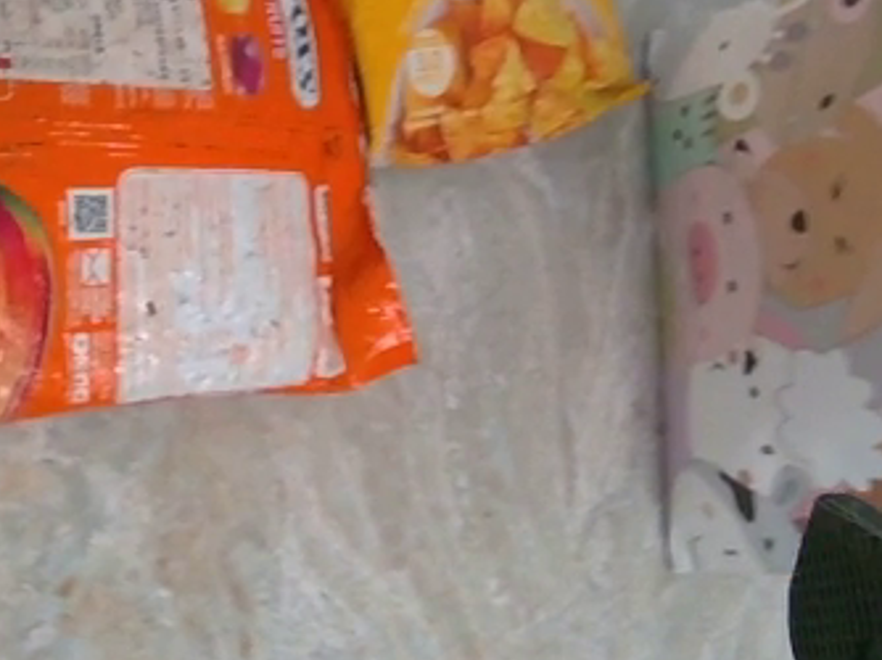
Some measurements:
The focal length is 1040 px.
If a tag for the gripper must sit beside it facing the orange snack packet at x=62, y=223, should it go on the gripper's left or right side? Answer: Left
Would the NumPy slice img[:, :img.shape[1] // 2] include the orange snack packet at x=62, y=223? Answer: Yes
